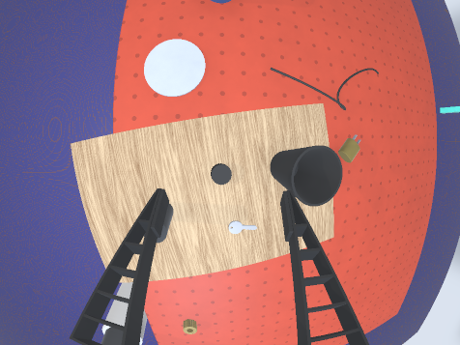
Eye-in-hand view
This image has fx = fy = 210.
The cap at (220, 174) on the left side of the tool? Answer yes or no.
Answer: yes
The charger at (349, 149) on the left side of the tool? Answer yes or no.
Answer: no
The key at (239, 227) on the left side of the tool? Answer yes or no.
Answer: no
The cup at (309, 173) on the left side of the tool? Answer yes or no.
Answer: no
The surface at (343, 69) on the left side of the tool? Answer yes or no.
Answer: no
